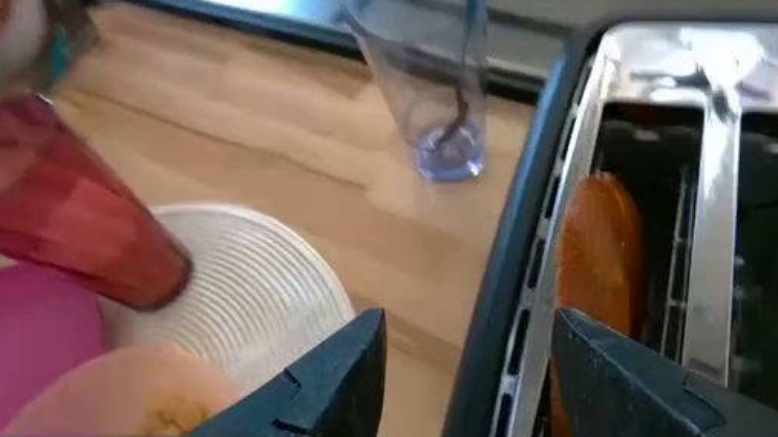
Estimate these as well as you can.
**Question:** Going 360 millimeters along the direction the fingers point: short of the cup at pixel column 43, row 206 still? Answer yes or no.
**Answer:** no

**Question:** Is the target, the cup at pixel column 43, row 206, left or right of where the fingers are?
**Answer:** left

